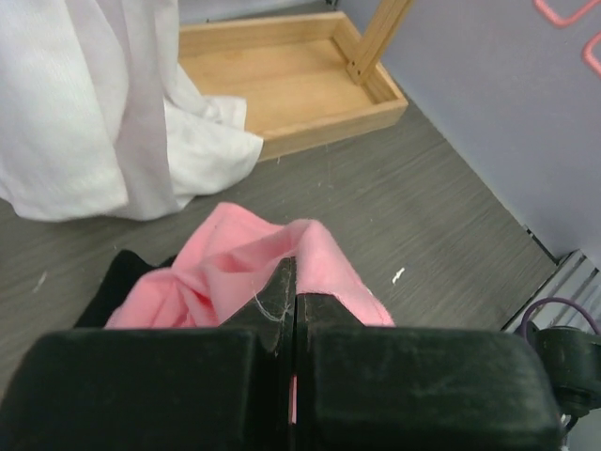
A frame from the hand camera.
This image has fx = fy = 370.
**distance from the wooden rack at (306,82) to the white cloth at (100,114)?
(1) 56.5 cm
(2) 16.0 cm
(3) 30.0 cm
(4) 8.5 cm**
(1)

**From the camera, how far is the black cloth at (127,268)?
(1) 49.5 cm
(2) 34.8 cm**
(2)

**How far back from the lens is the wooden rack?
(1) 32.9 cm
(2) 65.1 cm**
(2)

